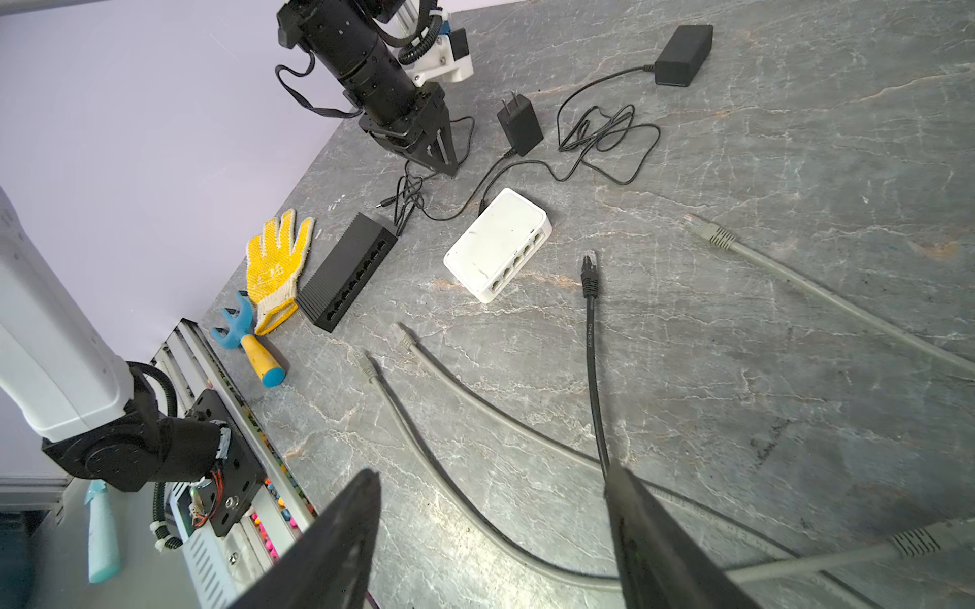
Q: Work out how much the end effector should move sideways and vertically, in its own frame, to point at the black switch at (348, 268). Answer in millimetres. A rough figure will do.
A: left 175; down 78
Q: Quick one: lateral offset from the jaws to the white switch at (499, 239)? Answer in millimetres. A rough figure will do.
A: right 11
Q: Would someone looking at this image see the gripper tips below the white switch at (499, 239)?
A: yes
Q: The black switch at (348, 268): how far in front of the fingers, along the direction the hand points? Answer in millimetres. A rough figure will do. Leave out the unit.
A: 332
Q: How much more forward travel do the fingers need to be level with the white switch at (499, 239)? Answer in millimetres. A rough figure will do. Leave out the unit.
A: 267
